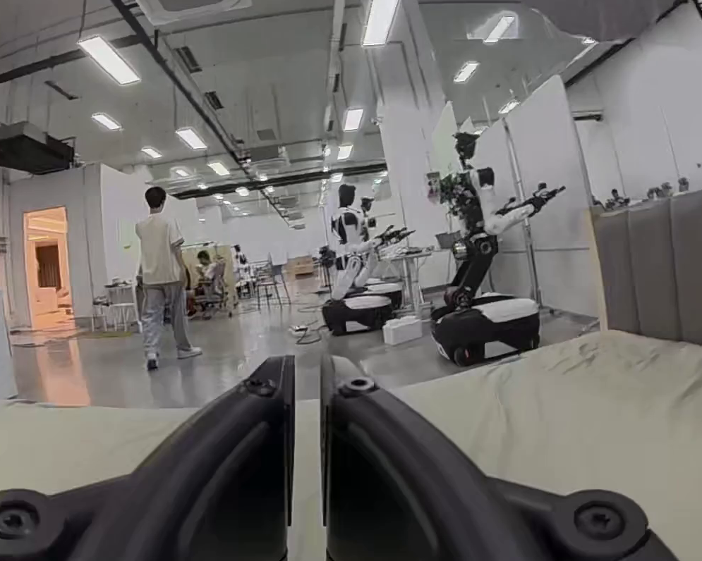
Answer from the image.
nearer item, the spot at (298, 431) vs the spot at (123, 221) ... the spot at (298, 431)
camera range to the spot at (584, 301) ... 2.73 m
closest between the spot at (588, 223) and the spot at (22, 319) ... the spot at (588, 223)
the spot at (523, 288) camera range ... 3.70 m
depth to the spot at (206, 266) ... 7.07 m
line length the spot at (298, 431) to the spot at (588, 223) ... 1.02 m
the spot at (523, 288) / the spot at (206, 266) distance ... 5.47 m
